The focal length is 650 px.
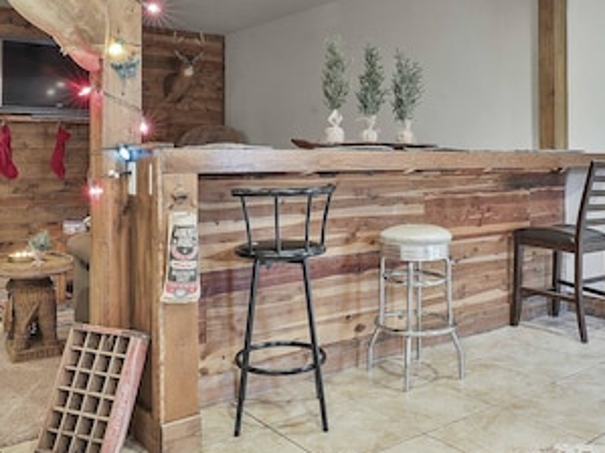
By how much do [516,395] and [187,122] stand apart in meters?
5.95

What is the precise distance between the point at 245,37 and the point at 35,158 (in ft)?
8.95

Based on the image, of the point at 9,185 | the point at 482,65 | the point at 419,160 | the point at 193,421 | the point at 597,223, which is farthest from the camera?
the point at 9,185

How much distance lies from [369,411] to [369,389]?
260mm

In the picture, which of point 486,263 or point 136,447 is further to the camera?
point 486,263

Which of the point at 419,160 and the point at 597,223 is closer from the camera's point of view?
the point at 419,160

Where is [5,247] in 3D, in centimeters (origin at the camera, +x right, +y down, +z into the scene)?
(-298, 19, 678)

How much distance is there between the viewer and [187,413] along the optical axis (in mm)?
2435

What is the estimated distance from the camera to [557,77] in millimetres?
4266

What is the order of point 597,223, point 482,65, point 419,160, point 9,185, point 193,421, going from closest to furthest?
point 193,421 < point 419,160 < point 597,223 < point 482,65 < point 9,185

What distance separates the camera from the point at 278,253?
2486mm

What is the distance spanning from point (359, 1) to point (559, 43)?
2.29 meters

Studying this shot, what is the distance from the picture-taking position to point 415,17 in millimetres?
5420

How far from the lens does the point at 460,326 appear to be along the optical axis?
3833 millimetres

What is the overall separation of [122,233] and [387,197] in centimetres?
141

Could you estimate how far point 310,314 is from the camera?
2588mm

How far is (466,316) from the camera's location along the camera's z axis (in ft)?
12.7

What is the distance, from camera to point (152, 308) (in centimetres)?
244

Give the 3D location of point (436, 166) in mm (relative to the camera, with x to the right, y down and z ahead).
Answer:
(669, -302, 3199)

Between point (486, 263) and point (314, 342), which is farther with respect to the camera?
point (486, 263)

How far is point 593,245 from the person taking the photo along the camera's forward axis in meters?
3.73

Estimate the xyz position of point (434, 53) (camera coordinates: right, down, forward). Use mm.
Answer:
(1104, -1451, 5289)

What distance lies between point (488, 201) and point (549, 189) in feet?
2.17
